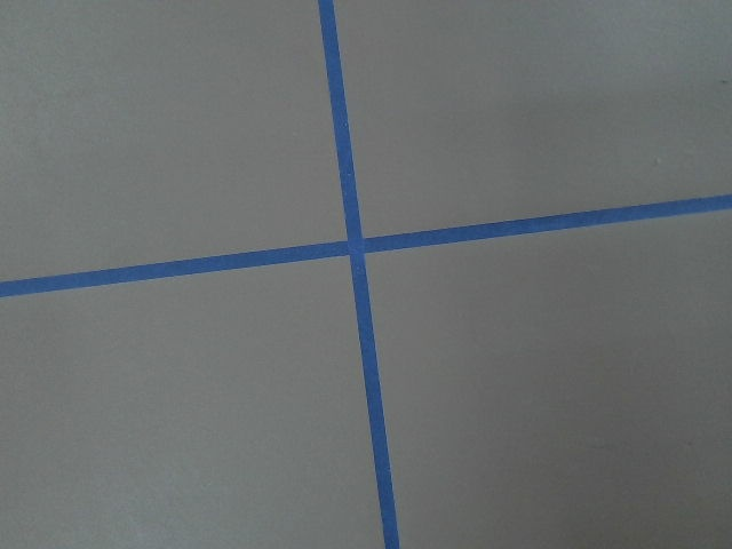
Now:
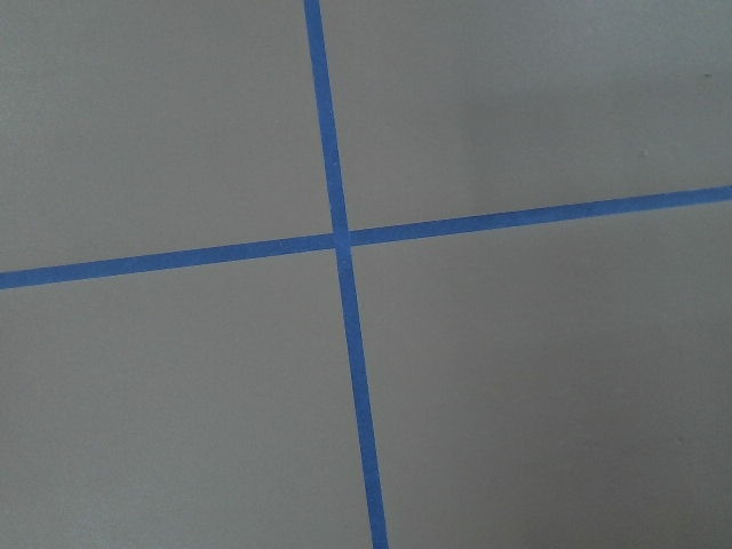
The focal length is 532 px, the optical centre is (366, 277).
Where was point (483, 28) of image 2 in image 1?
[495, 39]
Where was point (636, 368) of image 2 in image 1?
[645, 374]
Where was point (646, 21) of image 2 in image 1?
[661, 28]
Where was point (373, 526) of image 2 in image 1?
[384, 519]
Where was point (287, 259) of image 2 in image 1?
[304, 265]
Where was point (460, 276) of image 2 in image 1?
[470, 282]
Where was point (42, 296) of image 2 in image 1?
[81, 299]
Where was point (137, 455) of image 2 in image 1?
[166, 446]
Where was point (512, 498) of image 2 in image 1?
[519, 497]
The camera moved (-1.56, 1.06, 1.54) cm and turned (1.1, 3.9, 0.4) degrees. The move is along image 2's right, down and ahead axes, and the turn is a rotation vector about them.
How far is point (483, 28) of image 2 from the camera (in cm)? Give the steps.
Match in image 1: (495, 39)
Lens distortion: small
Without the rotation = (495, 39) rotated by (-1.1, -3.9, -0.4) degrees = (455, 54)
Parallax in x = 455 - 483 = -28 px
Pixels from centre = 455 - 366 = 89 px
Depth = (focal length · move right - pixels from centre · move ahead) / parallax = (532 · (-1.56) - 89 · 1.54) / (-28) = (-829.92 - 137.06) / (-28) = -966.98 / (-28) = 34.5 cm
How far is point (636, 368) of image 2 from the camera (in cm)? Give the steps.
Match in image 1: (645, 374)
Lens distortion: small
Without the rotation = (645, 374) rotated by (-1.1, -3.9, -0.4) degrees = (602, 379)
Parallax in x = 602 - 636 = -34 px
Pixels from centre = 602 - 366 = 236 px
Depth = (focal length · move right - pixels from centre · move ahead) / parallax = (532 · (-1.56) - 236 · 1.54) / (-34) = (-829.92 - 363.44) / (-34) = -1193.36 / (-34) = 35.1 cm
